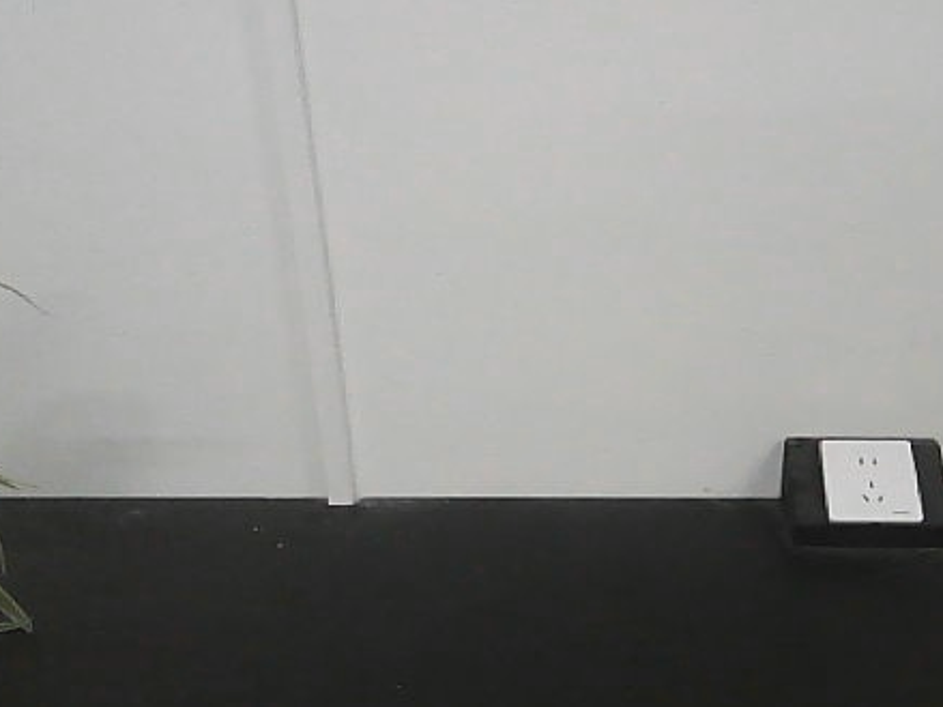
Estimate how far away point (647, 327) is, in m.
0.980
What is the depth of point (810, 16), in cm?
86.7
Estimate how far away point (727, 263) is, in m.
0.950
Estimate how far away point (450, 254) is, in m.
0.950
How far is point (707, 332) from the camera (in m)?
0.982
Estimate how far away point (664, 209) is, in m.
0.933
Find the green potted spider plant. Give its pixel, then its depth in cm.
(16, 622), 86.5 cm
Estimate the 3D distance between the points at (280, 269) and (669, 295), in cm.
35.4
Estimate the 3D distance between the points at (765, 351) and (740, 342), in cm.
2.5
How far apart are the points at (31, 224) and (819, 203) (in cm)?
70.0
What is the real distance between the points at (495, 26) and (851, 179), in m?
0.329
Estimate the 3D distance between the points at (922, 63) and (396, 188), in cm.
46.1
